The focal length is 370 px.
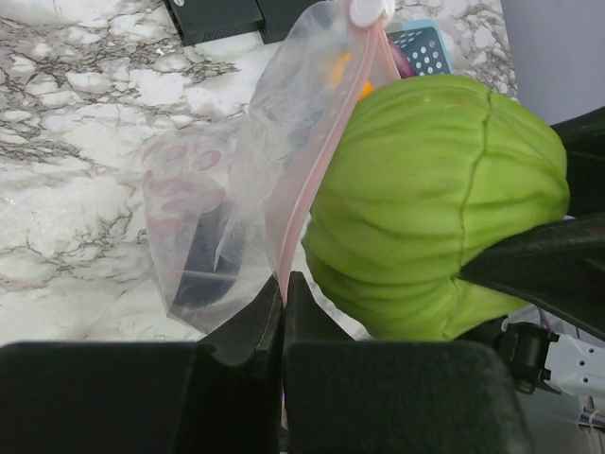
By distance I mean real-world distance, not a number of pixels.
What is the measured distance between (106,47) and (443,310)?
436mm

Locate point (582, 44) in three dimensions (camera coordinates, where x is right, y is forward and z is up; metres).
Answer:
(0.477, 0.631, 0.321)

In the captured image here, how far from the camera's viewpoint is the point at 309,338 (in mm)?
80

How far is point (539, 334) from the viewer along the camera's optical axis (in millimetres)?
470

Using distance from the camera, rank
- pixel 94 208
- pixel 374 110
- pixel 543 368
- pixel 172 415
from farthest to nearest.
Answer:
pixel 543 368 → pixel 94 208 → pixel 374 110 → pixel 172 415

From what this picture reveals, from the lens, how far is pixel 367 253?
118mm

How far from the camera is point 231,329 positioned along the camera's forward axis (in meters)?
0.09

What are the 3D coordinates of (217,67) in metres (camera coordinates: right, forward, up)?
(-0.106, 0.444, 0.198)

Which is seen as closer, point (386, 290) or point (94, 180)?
point (386, 290)

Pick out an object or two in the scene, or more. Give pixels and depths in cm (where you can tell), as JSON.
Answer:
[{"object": "black block", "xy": [213, 17], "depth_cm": 42.1}, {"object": "bag", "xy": [213, 209]}, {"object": "white slider", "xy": [371, 10]}]

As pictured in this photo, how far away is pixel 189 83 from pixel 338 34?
0.33m

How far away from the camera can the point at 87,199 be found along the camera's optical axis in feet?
1.23

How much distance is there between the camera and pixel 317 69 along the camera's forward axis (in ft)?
0.52

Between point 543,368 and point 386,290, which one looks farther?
point 543,368

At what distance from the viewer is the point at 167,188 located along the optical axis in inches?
15.42

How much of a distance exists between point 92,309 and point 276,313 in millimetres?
347

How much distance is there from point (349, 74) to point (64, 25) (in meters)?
0.39

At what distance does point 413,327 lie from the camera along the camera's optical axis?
0.405ft
